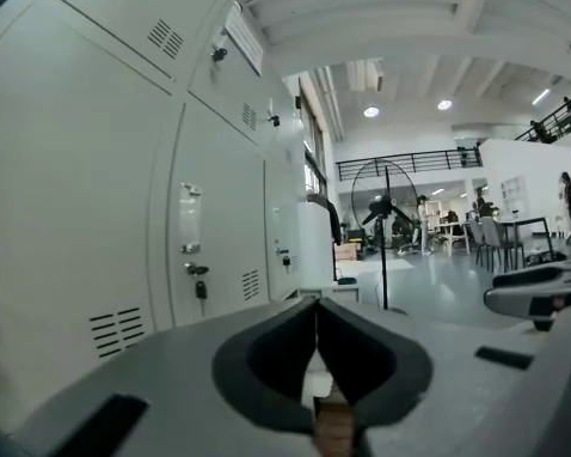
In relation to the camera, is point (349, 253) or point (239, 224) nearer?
point (239, 224)

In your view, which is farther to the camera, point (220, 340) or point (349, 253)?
point (349, 253)

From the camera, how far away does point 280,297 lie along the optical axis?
554 millimetres

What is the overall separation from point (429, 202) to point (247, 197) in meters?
5.64

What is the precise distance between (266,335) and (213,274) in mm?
286

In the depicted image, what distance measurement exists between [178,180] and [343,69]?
5445 millimetres

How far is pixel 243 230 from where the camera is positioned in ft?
1.38

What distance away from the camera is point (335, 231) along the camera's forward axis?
256.3 centimetres

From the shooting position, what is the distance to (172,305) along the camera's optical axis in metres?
0.24

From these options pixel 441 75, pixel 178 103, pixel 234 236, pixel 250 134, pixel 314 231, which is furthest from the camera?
pixel 441 75

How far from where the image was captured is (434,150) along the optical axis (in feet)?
14.31

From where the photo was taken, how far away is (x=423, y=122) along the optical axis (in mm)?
4263

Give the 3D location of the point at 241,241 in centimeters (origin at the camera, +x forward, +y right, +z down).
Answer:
(41.5, -9.9, 2.9)

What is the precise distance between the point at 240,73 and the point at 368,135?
6.26 metres

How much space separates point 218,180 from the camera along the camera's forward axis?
34.9 centimetres

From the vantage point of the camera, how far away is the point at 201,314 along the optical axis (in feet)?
0.95

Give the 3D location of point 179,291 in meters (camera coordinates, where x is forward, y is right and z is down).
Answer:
(0.259, -0.161, 0.097)

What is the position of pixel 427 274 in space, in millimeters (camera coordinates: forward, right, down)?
(2333, 2223, 812)

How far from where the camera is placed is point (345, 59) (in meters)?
1.10

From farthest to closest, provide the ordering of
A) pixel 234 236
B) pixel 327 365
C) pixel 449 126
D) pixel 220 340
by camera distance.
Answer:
pixel 449 126, pixel 234 236, pixel 327 365, pixel 220 340

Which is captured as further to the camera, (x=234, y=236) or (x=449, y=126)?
(x=449, y=126)

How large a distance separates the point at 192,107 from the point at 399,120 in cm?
679.7

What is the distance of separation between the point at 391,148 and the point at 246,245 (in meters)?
6.36
